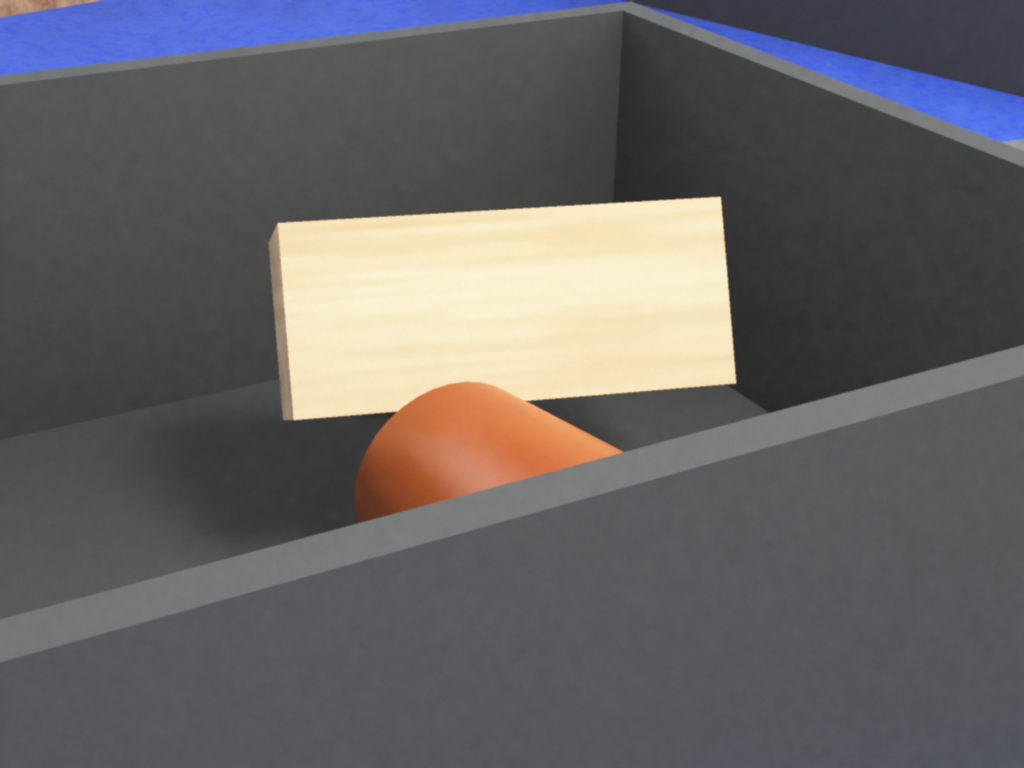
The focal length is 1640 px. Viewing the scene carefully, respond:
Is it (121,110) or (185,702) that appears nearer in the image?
(185,702)

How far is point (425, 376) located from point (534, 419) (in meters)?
0.045

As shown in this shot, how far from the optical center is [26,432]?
539mm

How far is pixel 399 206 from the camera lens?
57.8cm

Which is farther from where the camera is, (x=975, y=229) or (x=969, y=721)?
(x=975, y=229)

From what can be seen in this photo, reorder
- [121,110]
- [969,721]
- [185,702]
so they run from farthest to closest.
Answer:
[121,110] > [969,721] > [185,702]

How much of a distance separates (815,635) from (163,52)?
750mm

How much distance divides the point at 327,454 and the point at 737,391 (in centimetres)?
14.9

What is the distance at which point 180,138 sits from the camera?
52.6 cm

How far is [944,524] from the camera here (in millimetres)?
331

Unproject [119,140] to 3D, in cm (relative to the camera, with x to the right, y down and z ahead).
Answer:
(-12.3, -7.7, 51.6)

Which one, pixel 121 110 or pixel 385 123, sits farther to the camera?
pixel 385 123

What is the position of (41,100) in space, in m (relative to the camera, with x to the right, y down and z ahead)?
(-0.143, -0.086, 0.498)

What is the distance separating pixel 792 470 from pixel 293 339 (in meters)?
0.170

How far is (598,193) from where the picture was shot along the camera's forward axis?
620 millimetres

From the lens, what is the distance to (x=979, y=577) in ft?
1.131

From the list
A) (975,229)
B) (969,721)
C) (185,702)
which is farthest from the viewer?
(975,229)

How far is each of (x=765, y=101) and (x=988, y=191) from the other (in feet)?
0.327

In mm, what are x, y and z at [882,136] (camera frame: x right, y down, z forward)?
(110, -74, 489)

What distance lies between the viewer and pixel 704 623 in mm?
306

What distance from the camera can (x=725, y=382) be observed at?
1.486 feet

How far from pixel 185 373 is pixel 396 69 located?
0.126m

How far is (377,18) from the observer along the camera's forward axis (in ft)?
3.501
